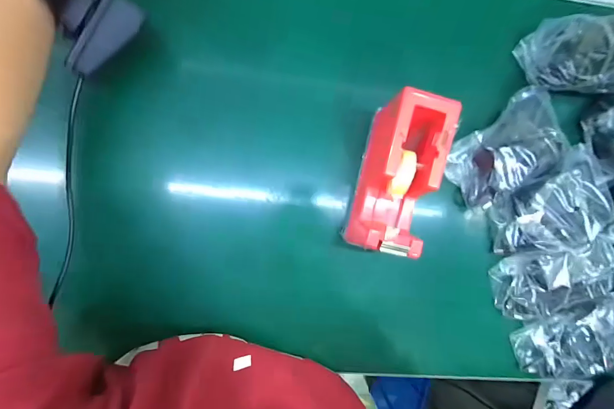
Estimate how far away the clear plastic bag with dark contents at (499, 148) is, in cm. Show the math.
Endpoints: (446, 178), (549, 94)
Real span ≈ 12.9 cm
Span in the image = √((549 − 446)² + (178 − 94)²) = 133 px
Focal length ≈ 320 px
Depth = focal length × real span ÷ span in the image = 320 × 12.9 ÷ 133 = 31.0 cm
